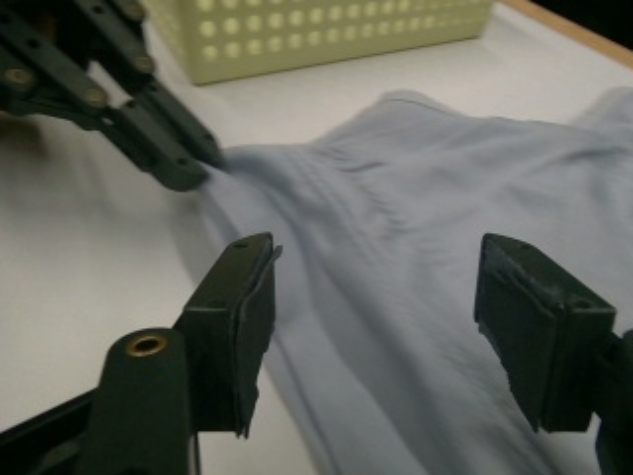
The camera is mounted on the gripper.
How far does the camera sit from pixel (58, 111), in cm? Estimated at 15.9 centimeters.
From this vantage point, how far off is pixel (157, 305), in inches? I'd say 6.9 inches.
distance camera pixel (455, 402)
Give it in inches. Close to 5.3 inches.
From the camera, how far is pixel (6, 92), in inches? I'd say 5.9 inches.
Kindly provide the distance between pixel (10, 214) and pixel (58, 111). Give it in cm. roughly 7.1 centimeters
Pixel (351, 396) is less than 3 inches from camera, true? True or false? false
